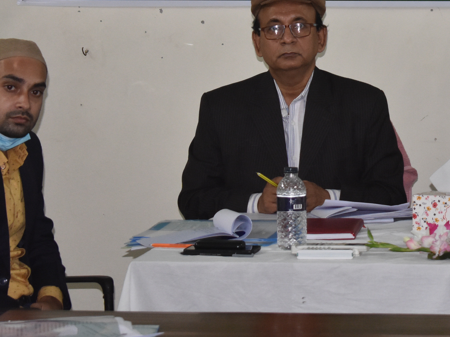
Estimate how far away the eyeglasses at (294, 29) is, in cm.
561.0
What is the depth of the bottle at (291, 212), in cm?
507.0
